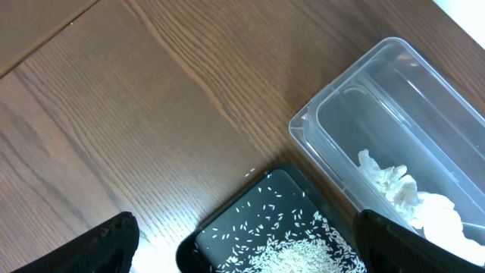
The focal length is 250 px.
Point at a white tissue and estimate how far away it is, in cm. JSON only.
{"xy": [428, 212], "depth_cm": 29.8}
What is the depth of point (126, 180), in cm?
34.8
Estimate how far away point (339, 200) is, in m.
0.340
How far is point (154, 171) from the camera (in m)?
0.349
